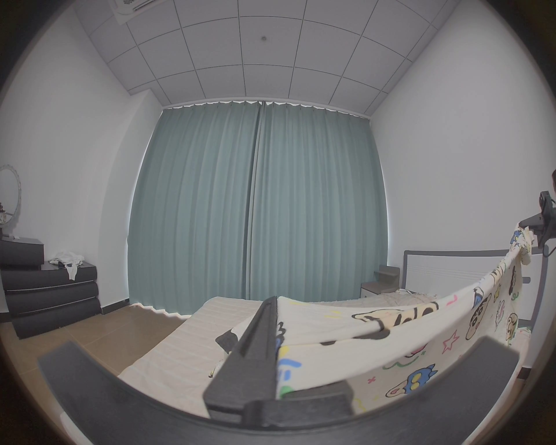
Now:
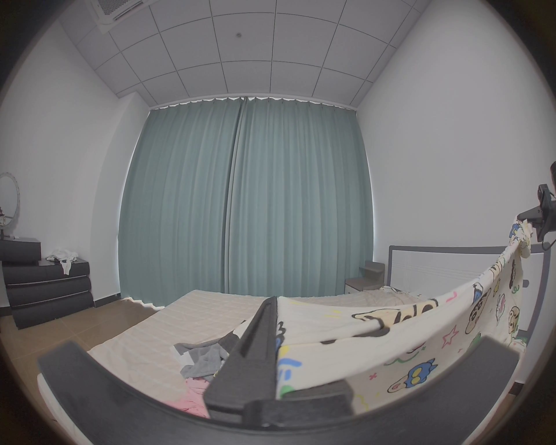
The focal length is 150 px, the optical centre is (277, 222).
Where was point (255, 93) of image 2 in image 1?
[273, 98]
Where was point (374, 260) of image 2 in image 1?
[389, 264]
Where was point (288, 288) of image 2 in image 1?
[308, 293]
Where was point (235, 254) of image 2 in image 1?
[256, 259]
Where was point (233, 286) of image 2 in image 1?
[254, 291]
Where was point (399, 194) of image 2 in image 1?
[414, 202]
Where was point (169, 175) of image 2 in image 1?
[186, 177]
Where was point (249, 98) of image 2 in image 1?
[267, 103]
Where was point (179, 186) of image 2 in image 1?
[197, 188]
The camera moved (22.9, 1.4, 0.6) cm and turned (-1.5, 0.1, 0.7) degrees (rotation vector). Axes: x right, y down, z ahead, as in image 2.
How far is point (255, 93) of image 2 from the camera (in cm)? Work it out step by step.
Match in image 1: (273, 98)
Lens distortion: too large to triangulate
Depth by eye ≈ 170.4 cm
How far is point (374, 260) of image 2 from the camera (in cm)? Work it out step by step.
Match in image 1: (389, 264)
Lens distortion: too large to triangulate
Depth by eye ≈ 158.2 cm
